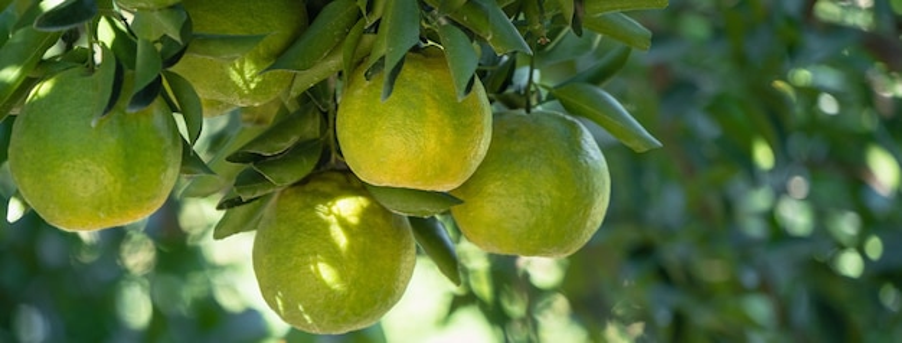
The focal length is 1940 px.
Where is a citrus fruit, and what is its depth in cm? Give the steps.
Pixel: (91, 154)
Edge pixels: (13, 130), (175, 180)
Apparent size = √((175 - 13)² + (180 - 130)²) = 170 px
Physical size ≈ 7.1 cm
Distance from the camera = focal length × physical size / apparent size = 1940 × 7.1 / 170 = 81.0 cm
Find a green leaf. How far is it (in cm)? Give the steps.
Pixel: (605, 114)
Edge pixels: (561, 87), (657, 147)
Apparent size = √((657 - 561)² + (147 - 87)²) = 113 px
Physical size ≈ 5.6 cm
Distance from the camera = focal length × physical size / apparent size = 1940 × 5.6 / 113 = 96.1 cm
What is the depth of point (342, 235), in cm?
90.3
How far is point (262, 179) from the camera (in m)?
0.89
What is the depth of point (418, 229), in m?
0.95
